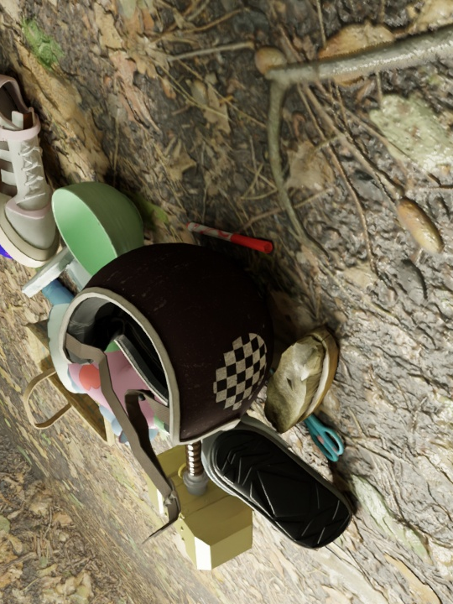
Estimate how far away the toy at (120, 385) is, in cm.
106.1
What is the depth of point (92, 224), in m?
0.996
